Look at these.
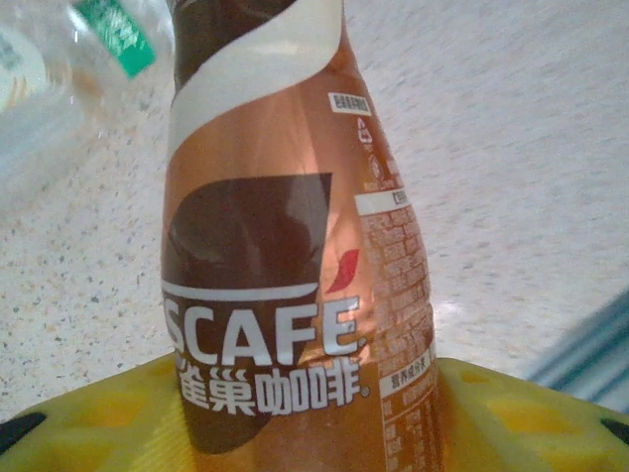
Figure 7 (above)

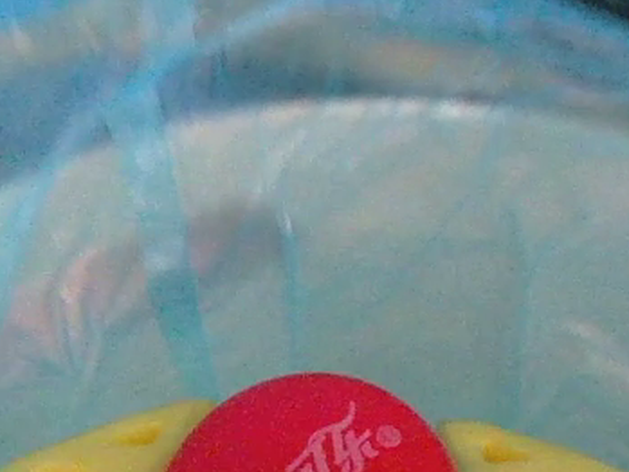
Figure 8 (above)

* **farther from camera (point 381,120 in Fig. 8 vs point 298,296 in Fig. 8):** Point 298,296 in Fig. 8.
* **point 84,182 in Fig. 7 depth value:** 21.6 centimetres.
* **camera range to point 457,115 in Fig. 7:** 27.8 centimetres.
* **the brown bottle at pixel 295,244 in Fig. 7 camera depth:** 5.9 centimetres.
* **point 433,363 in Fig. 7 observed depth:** 7.5 centimetres.
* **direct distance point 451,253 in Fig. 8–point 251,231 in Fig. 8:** 4.9 centimetres.
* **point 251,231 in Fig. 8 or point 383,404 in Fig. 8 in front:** Point 383,404 in Fig. 8.
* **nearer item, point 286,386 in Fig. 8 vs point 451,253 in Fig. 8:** Point 286,386 in Fig. 8.
